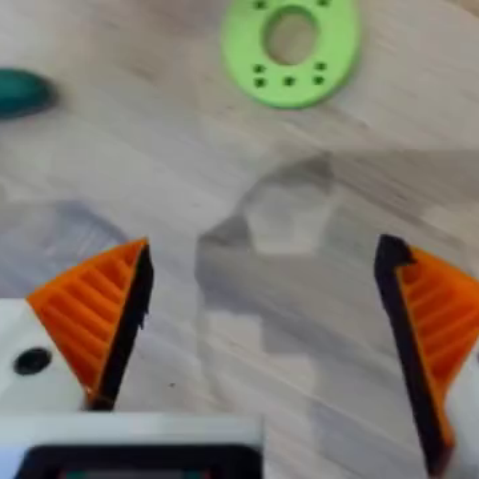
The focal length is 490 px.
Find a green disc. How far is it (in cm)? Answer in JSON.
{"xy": [288, 85], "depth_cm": 32.1}
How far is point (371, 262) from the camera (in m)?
0.342
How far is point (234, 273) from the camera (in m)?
0.353
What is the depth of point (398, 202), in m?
0.335
